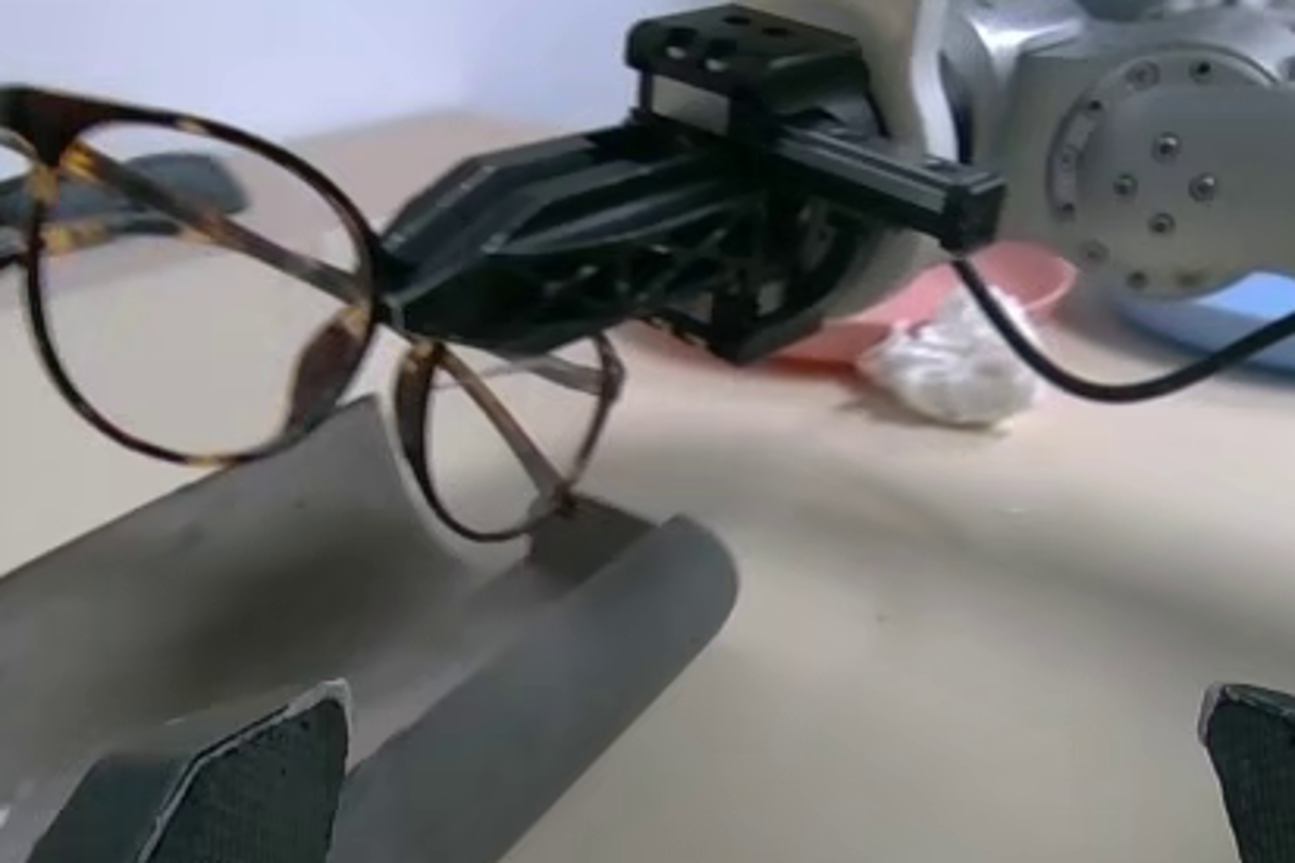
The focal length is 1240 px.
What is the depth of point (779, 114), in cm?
22.6
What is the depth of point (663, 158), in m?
0.233
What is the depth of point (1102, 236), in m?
0.284
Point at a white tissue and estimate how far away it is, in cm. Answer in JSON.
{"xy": [951, 371], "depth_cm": 42.5}
